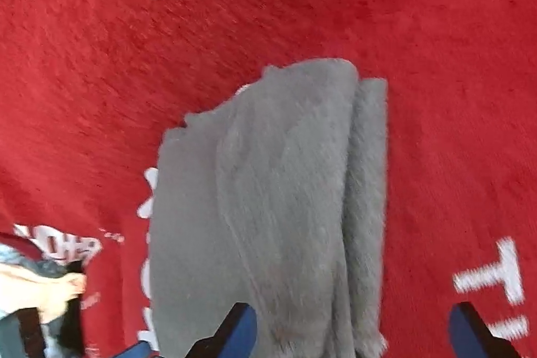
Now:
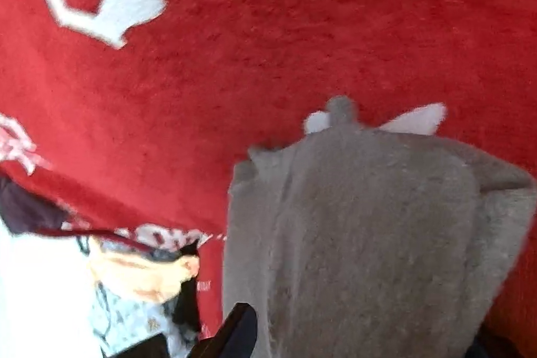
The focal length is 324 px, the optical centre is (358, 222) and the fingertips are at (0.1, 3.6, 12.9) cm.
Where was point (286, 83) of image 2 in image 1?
[236, 56]
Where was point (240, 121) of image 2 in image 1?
[192, 83]
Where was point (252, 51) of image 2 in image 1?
[231, 26]
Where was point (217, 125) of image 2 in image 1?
[175, 84]
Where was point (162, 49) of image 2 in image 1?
[182, 7]
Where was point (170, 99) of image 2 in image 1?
[160, 48]
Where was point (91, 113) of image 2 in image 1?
[83, 49]
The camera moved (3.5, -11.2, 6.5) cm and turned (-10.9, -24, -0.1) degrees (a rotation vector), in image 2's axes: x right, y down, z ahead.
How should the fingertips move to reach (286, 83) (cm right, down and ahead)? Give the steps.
In image 1: (236, 56)
Lens distortion: too large to triangulate
Estimated depth ≈ 15.9 cm
Right of the camera ≈ -3.9 cm
Down from the camera ≈ -7.4 cm
Offset = (right, down, depth) - fingertips = (-3.9, -7.4, 15.9) - (0.1, 3.6, 12.9) = (-4.0, -11.0, 3.0) cm
Would the fingertips close on that exact spot? no
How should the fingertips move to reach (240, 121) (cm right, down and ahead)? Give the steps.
In image 1: (192, 83)
Lens distortion: too large to triangulate
Estimated depth ≈ 19.6 cm
Right of the camera ≈ -7.8 cm
Down from the camera ≈ -6.6 cm
Offset = (right, down, depth) - fingertips = (-7.8, -6.6, 19.6) - (0.1, 3.6, 12.9) = (-7.9, -10.2, 6.7) cm
Would the fingertips close on that exact spot? no
